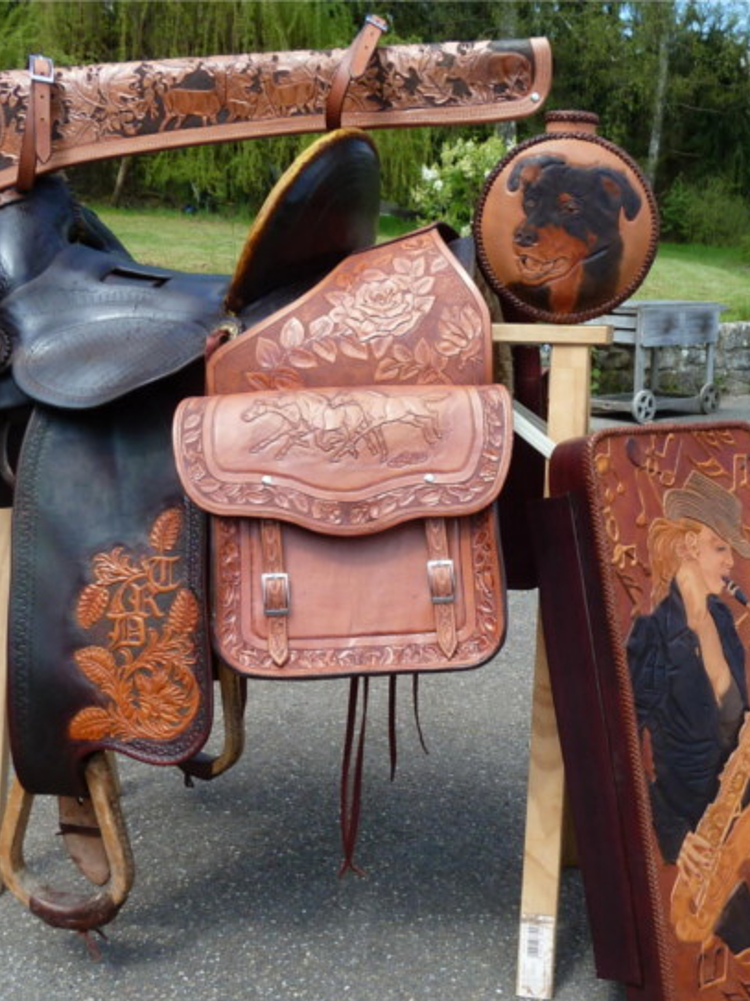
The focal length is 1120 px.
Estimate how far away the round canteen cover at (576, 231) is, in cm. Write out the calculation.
Opposite edges: (566, 111), (566, 324)
Physical size ≈ 28.1 cm
Apparent size = 324 - 111 = 213 px
Distance = focal length × physical size / apparent size = 1120 × 28.1 / 213 = 147.8 cm
